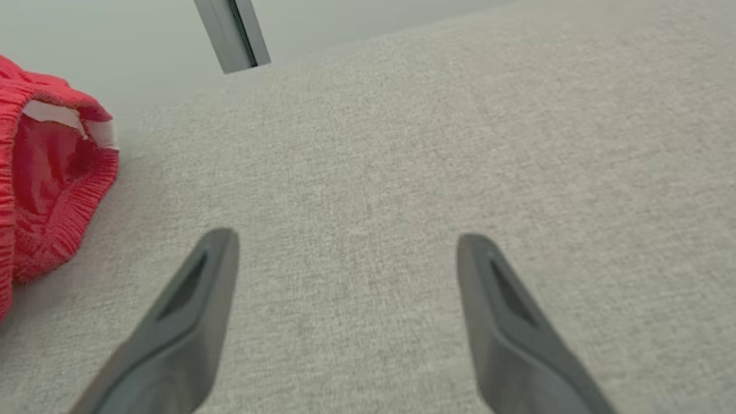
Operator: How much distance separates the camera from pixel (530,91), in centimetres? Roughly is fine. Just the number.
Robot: 28
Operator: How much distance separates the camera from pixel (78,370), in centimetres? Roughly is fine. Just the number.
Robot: 19
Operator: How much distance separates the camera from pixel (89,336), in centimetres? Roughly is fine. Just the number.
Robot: 21
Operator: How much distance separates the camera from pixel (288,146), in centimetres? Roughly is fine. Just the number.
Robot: 29
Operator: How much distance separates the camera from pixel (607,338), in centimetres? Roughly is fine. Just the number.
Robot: 17
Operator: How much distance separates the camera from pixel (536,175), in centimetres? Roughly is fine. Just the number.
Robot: 23
